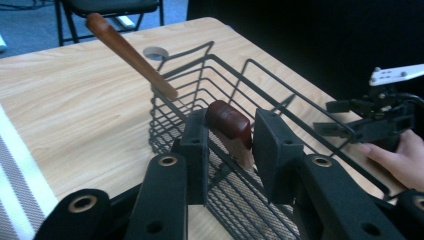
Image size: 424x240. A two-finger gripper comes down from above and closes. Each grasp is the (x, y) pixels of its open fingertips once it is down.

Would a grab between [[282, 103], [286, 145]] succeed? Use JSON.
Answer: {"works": true}

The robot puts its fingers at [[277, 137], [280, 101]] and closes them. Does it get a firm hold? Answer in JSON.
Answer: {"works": true}

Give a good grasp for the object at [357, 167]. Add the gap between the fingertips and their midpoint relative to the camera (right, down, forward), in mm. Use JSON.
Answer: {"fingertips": [[272, 132], [280, 102]], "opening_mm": 47, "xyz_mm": [62, -4, 211]}

